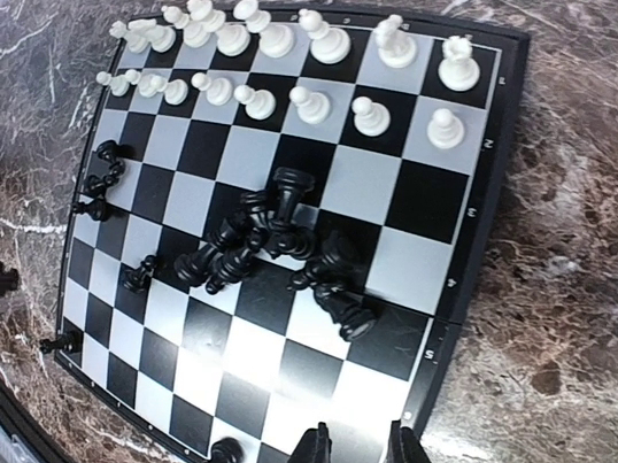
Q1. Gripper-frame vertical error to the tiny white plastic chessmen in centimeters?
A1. 7 up

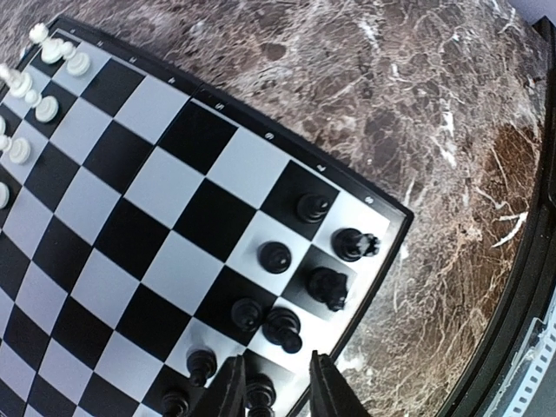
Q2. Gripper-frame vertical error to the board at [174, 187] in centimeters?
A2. 4 up

